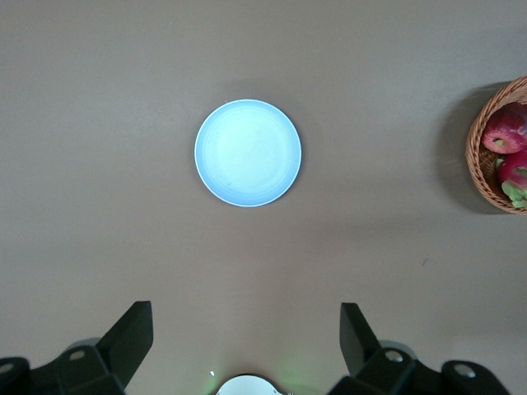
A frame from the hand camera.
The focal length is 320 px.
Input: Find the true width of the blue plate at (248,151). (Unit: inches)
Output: 7.9 inches
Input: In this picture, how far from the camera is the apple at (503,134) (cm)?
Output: 50.8 centimeters
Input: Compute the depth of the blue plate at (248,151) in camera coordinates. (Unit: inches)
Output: 24.0 inches
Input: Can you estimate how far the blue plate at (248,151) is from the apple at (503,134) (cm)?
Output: 42.7 centimeters
